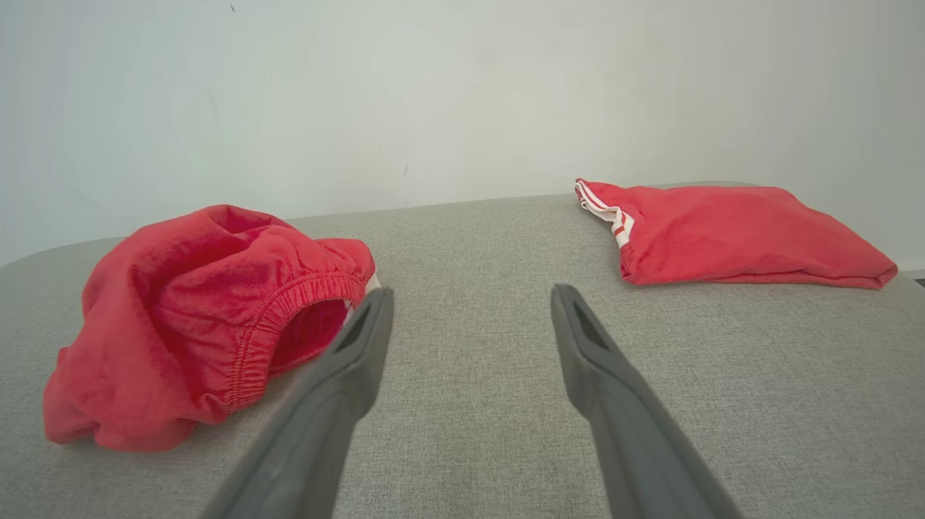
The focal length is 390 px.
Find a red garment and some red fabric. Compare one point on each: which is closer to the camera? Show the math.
Red garment: pixel (698, 234), depth ~ 31.1 cm
Red fabric: pixel (218, 292), depth ~ 21.5 cm
Compare the depths: 21.5 < 31.1
Closer to the camera: red fabric
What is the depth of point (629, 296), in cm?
29.8
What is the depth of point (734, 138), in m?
0.597
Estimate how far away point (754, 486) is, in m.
0.187
